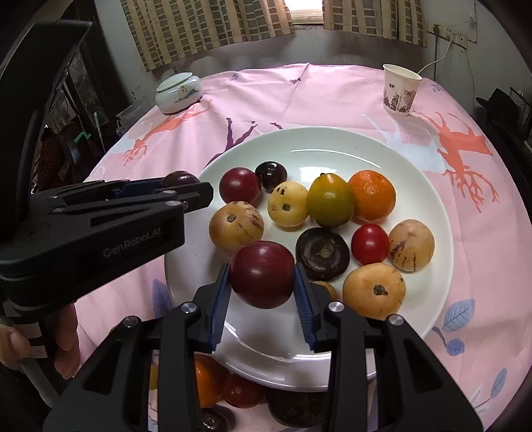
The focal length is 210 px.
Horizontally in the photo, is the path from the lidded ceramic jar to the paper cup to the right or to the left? Right
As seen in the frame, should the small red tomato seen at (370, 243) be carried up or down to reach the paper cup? Up
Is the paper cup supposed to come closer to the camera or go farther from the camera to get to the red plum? Closer
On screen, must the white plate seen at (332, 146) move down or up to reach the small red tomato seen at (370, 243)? Down
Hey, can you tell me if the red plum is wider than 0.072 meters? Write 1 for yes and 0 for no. 0
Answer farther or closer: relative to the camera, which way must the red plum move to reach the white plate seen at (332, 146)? Farther
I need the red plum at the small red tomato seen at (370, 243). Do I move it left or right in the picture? Right
